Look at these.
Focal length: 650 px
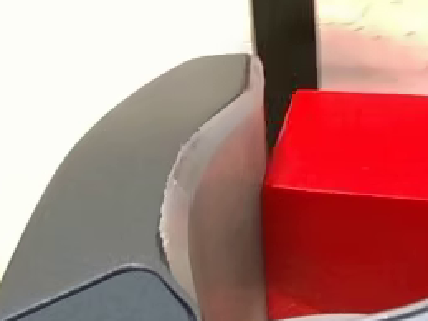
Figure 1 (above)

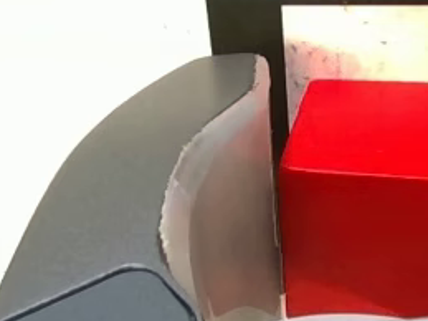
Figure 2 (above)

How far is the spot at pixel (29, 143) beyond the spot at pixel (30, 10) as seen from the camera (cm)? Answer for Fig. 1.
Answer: 3cm
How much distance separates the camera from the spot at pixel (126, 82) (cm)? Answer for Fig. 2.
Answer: 17cm
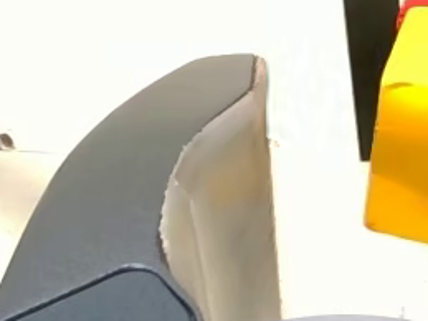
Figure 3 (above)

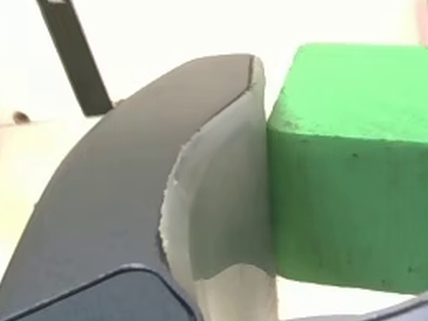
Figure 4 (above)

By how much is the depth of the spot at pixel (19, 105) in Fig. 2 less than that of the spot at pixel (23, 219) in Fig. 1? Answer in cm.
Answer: 6cm
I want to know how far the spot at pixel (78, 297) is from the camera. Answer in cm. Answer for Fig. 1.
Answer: 8cm
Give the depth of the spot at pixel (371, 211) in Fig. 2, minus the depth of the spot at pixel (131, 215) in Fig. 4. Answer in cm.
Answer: 4cm
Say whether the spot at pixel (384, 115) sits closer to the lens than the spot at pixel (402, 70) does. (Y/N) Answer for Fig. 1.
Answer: Y
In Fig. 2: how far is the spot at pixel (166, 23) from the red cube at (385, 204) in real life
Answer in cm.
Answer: 7cm
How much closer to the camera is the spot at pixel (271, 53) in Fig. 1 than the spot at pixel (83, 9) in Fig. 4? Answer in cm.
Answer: 14cm
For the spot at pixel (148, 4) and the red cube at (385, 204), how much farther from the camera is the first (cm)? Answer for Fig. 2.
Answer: 4cm
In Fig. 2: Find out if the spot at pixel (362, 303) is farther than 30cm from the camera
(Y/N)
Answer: N
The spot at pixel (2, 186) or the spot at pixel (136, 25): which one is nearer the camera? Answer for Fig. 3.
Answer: the spot at pixel (136, 25)
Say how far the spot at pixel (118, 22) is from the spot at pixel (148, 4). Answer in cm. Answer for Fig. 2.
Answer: 1cm
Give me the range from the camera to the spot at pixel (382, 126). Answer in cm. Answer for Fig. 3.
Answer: 13cm
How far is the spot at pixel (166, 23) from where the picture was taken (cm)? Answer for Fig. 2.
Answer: 16cm
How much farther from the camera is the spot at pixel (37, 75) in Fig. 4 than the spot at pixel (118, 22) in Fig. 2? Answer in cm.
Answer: 19cm
